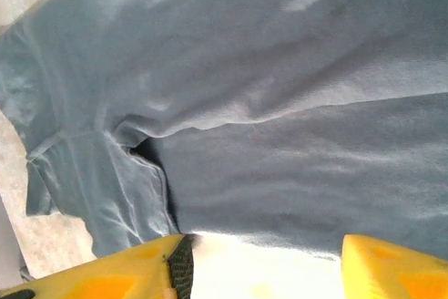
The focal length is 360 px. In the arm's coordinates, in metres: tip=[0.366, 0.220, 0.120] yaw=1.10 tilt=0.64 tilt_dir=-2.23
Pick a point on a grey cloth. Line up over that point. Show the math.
Grey cloth: at (330, 65)
Spot straight below the gripper: (394, 129)
Gap right in the image ≈ -0.035 m
Gap up in the image ≈ 0.027 m
Image right, in the arm's axes = (cos(yaw), sin(yaw)) = (cos(1.10), sin(1.10)) = (0.454, 0.891)
Image up, in the arm's axes = (-sin(yaw), cos(yaw)) = (-0.891, 0.454)
Move = gap right * image right + gap up * image up = -0.035 * (0.454, 0.891) + 0.027 * (-0.891, 0.454) = (-0.040, -0.019) m
Goal = tip + move = (0.366, 0.220) + (-0.040, -0.019) = (0.326, 0.201) m
Length of the move = sqrt((-0.040)^2 + (-0.019)^2) = 0.044 m
Lined up already (within 0.02 m)? 0.044 >= 0.02, so no
